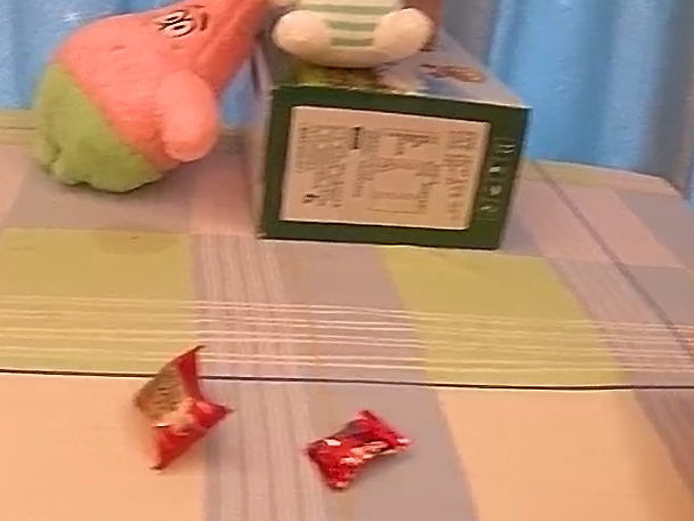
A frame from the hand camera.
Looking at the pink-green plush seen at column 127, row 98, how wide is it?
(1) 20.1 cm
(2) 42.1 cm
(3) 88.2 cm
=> 1
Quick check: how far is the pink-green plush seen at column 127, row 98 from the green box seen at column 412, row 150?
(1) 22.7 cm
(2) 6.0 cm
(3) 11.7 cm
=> 1
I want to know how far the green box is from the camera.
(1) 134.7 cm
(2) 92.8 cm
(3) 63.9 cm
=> 3
